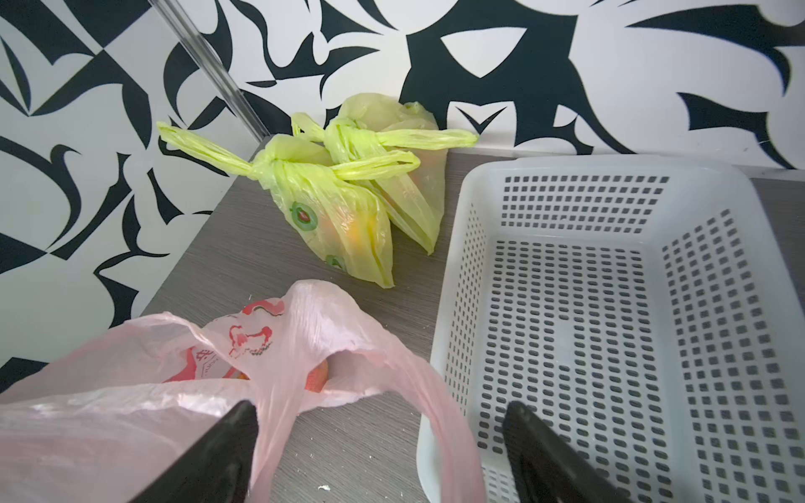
the bag at 384,117 lateral displacement	Left by 0.010 metres.
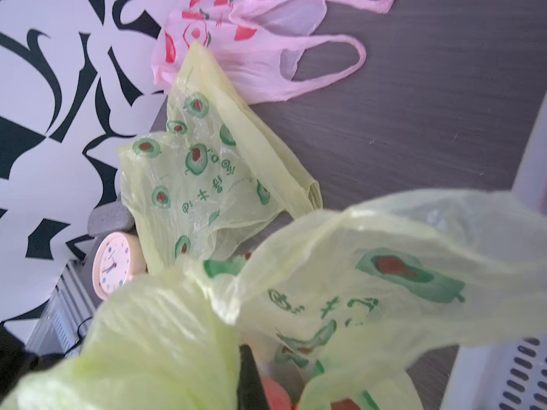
the white basket at 543,386 lateral displacement	Right by 0.238 metres.
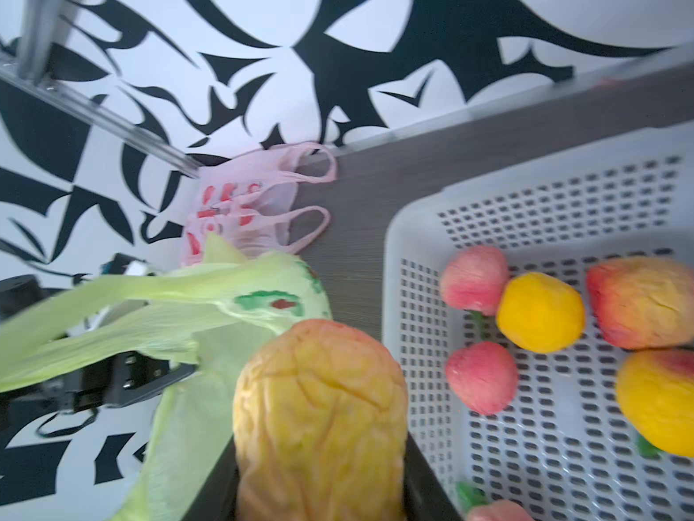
the orange-yellow fruit at 318,405 lateral displacement	Left by 0.004 metres.
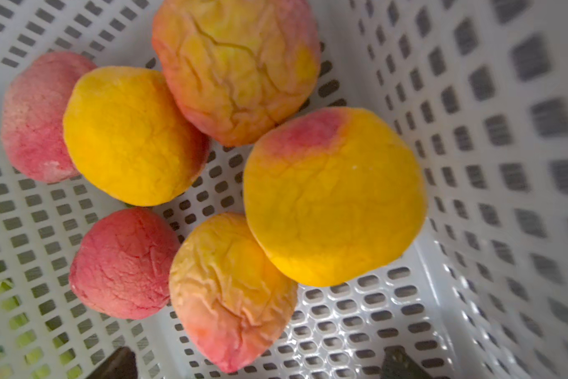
the white basket at 512,55 lateral displacement	Right by 0.044 metres.
